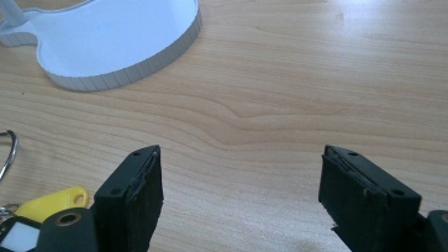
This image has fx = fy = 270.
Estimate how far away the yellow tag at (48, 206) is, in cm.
15.8
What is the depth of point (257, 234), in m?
0.141
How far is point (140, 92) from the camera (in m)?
0.223
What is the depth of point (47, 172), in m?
0.189
